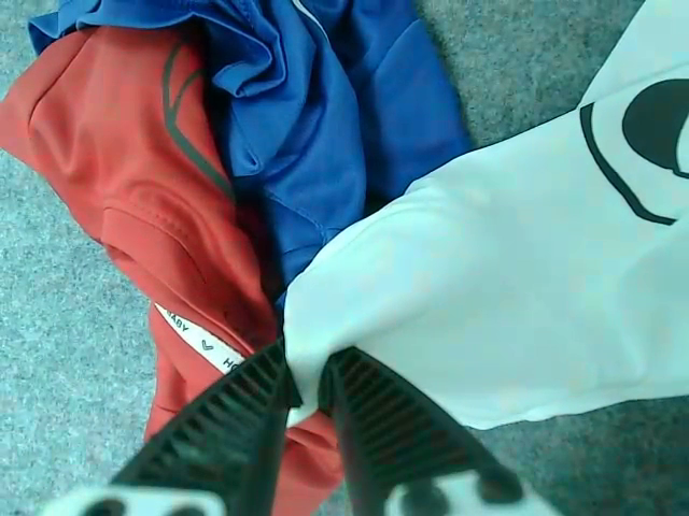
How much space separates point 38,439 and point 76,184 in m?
0.17

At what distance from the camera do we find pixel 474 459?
8.3cm

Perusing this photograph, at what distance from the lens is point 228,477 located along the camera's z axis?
0.08m

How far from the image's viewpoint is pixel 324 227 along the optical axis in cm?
20.1

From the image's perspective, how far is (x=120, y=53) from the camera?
0.21 metres

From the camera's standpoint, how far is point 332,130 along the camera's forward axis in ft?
0.64

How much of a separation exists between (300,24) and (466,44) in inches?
3.46

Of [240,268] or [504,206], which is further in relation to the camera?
[240,268]

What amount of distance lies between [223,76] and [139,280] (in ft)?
0.28

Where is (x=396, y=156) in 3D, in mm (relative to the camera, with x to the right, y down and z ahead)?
(25, -46, 219)

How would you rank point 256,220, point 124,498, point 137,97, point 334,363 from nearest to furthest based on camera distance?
point 124,498 → point 334,363 → point 137,97 → point 256,220

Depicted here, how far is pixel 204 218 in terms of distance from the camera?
0.18m

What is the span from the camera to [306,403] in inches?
5.00

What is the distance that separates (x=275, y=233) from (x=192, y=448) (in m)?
0.13

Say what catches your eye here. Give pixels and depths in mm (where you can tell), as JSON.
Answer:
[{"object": "white shirt", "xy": [484, 291]}, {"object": "crumpled red shirt", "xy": [120, 183], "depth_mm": 189}]

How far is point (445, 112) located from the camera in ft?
0.72

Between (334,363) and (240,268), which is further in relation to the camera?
(240,268)

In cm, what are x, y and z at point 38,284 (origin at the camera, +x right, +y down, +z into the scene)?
(-18.3, 1.5, 29.4)
